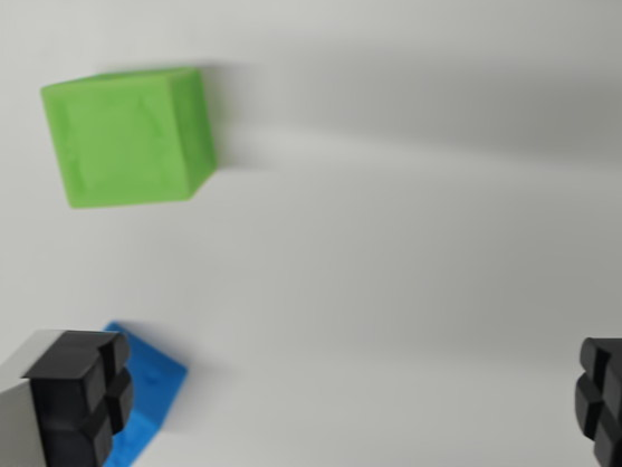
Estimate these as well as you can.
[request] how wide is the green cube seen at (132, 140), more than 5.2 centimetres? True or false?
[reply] true
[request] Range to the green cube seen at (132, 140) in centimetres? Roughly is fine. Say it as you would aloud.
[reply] twenty-five centimetres
